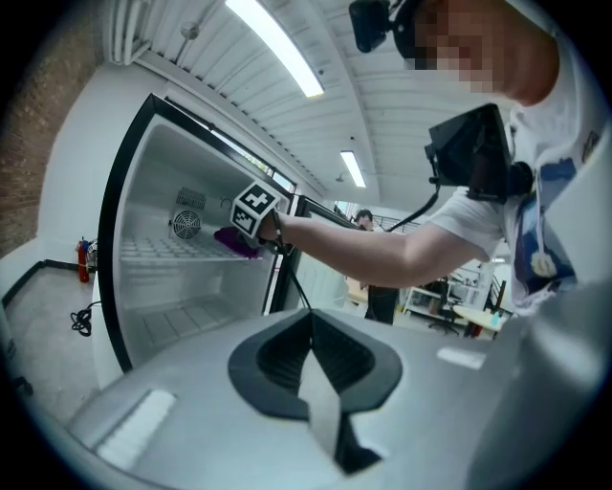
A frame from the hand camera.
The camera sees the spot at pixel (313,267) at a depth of 47.7 centimetres.
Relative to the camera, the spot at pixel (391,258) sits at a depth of 22.9 centimetres.
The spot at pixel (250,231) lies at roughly 27.6 centimetres from the camera.
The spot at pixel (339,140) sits 204.6 centimetres from the camera.
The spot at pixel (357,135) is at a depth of 181.1 centimetres.
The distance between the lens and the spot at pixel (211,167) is 22.2 centimetres.
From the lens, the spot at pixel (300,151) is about 270.7 centimetres away.
